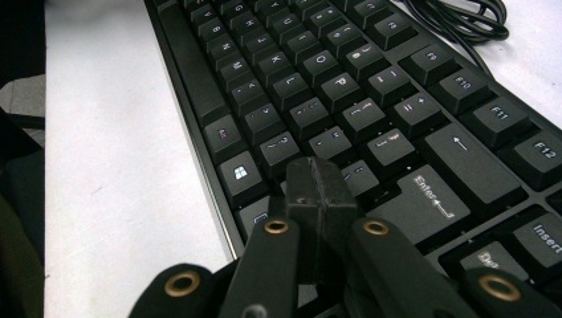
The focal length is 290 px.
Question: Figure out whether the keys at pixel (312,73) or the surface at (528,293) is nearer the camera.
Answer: The surface at (528,293) is in front.

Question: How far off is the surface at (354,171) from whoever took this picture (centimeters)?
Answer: Maybe 11.2 centimeters.

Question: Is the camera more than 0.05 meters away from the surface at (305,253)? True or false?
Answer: true

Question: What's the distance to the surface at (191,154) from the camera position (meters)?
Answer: Looks like 0.157 meters.

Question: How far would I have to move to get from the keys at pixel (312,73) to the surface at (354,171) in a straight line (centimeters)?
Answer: Roughly 5.6 centimeters in a straight line.

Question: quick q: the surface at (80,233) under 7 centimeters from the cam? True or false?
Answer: false

